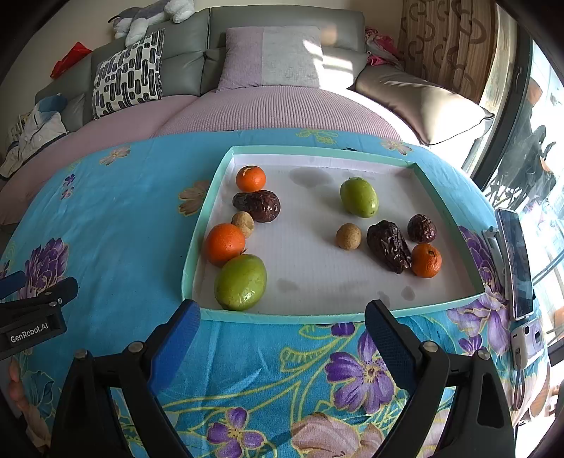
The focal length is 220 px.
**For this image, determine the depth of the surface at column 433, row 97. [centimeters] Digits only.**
41.5

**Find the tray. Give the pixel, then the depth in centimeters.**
column 197, row 247, 18.7 cm

